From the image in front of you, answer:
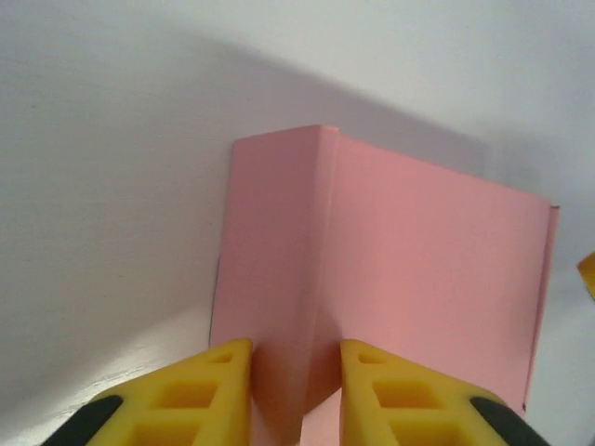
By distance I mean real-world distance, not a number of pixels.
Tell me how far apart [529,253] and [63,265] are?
0.189 m

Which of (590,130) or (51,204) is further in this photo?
(590,130)

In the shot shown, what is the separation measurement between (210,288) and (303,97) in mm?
74

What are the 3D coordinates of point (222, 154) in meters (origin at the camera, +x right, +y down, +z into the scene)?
(-0.022, -0.021, 0.114)

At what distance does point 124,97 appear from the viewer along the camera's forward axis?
0.308 ft

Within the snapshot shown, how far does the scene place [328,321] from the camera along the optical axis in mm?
91

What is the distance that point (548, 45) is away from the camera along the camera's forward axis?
26.7 cm

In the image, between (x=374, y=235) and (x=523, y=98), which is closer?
(x=374, y=235)

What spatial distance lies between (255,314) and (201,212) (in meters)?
0.036

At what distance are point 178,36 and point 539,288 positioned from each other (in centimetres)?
19.5

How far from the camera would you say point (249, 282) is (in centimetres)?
10.0

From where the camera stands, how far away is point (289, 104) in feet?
0.418

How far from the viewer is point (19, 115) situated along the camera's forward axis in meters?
0.081

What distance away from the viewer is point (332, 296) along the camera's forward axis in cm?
9.1

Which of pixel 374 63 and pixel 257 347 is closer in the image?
pixel 257 347

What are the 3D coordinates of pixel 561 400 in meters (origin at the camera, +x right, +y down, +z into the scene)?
(0.286, 0.190, 0.386)

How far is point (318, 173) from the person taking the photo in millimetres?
85
